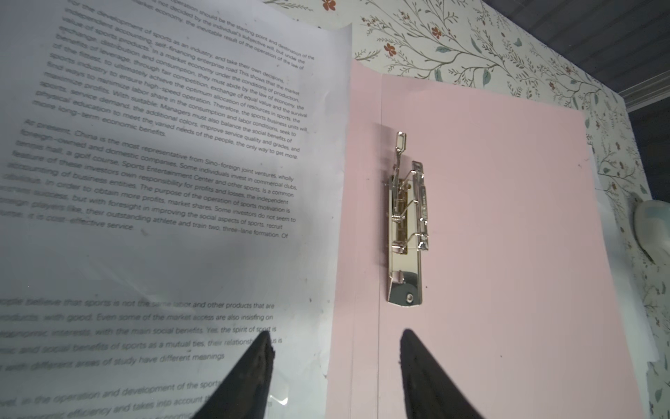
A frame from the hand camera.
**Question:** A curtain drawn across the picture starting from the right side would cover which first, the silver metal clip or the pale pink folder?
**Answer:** the pale pink folder

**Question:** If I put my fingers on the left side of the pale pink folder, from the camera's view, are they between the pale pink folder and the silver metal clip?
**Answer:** yes

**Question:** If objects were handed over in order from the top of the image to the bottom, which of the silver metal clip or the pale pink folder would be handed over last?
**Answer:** the pale pink folder

